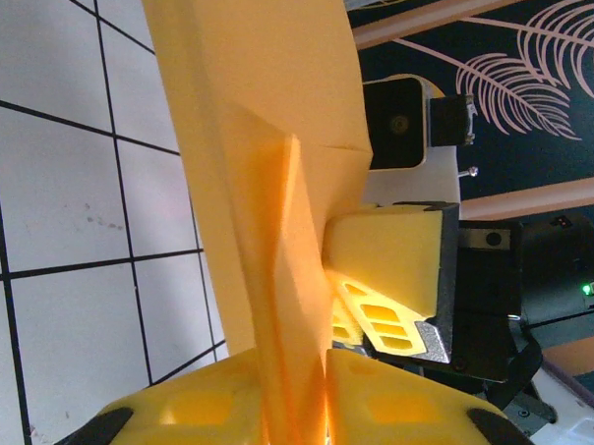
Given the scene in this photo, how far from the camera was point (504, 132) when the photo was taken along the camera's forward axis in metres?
0.652

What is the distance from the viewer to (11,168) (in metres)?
0.221

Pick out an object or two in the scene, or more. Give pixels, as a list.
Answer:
- paper [265,135]

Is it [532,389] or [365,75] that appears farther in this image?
[365,75]

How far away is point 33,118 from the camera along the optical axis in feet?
0.790

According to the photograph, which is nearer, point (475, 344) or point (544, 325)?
point (475, 344)

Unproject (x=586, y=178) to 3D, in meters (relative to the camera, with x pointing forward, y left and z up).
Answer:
(0.619, -0.461, 0.070)

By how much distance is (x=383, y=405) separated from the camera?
7.0cm

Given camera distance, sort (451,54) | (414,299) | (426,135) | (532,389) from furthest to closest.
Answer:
(451,54) → (532,389) → (426,135) → (414,299)

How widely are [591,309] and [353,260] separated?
0.591 ft

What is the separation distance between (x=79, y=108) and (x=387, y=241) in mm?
264

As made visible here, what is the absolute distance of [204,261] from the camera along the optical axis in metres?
0.405

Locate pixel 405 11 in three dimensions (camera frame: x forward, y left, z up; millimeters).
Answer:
(693, -194, 377)

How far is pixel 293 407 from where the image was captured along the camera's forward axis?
79 millimetres

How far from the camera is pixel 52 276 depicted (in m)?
0.234

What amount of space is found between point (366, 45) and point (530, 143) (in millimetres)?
331

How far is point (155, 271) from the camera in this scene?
1.079 ft

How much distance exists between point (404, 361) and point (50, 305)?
0.674 ft
